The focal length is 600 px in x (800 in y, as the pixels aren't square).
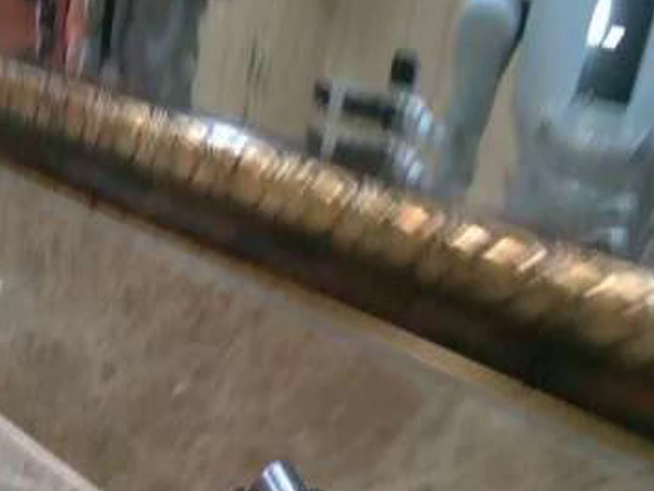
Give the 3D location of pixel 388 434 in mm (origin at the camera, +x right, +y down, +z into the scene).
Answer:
(28, 65, 277)

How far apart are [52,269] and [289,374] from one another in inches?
6.66

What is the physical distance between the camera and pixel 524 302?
0.245 m

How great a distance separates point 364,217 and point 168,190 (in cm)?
11.3

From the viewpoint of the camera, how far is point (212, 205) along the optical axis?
305 mm

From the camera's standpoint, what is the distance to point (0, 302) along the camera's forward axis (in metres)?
0.377

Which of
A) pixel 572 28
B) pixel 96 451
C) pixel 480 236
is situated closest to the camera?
pixel 480 236

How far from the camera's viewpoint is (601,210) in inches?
39.34

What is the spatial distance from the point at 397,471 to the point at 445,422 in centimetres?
2.8

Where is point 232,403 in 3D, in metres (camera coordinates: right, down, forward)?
(-0.050, 0.062, 0.308)

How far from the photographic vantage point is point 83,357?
0.349 metres

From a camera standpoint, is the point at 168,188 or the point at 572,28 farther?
the point at 572,28

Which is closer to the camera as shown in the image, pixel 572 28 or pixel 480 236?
pixel 480 236

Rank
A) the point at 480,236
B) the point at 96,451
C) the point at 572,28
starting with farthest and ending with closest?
the point at 572,28
the point at 96,451
the point at 480,236

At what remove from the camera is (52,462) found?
35.6 cm

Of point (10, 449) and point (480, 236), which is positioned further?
point (10, 449)

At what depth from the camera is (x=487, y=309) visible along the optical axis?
10.02 inches

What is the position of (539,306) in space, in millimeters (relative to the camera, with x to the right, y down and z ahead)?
(81, 18, 243)

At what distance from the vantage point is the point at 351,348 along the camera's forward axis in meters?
0.284

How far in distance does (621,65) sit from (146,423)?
87.2 centimetres

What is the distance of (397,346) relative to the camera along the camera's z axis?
0.906 feet

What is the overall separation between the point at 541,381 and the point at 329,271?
0.318 ft

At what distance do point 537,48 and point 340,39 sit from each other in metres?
1.934
